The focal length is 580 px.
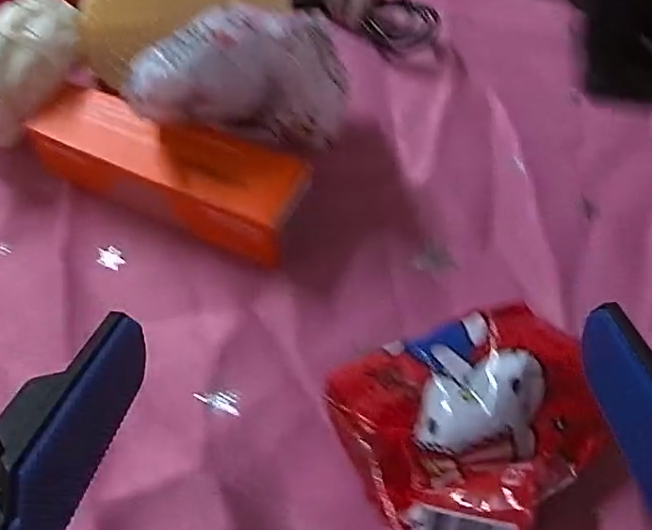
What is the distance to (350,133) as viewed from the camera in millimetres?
188

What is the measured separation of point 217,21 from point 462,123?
0.092 m

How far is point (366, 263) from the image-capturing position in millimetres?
164

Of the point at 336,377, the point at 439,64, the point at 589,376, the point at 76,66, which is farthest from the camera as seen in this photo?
the point at 439,64

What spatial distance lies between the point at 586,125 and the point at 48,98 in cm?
18.5

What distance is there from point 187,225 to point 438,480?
98mm

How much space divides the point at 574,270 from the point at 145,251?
0.126 metres

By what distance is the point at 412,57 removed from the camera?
0.205 metres

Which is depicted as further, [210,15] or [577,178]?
[577,178]

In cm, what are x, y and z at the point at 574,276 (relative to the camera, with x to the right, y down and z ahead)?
(7.2, 0.5, 16.0)

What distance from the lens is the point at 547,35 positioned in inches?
8.40

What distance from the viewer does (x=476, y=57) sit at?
206 mm

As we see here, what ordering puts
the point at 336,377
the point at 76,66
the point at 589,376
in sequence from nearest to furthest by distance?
the point at 589,376
the point at 336,377
the point at 76,66

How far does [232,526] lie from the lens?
12.8 cm

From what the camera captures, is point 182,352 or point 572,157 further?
point 572,157

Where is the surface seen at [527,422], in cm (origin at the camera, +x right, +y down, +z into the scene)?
(4.1, 3.4, 11.3)

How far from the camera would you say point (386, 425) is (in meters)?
0.120

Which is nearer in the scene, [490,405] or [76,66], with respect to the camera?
[490,405]

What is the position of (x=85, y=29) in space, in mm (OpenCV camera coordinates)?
(-83, -76, 171)

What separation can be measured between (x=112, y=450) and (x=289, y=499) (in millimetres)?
47

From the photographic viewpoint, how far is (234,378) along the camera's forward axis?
0.483ft

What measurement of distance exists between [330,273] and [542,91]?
10.8 cm

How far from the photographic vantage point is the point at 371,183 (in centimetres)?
17.8
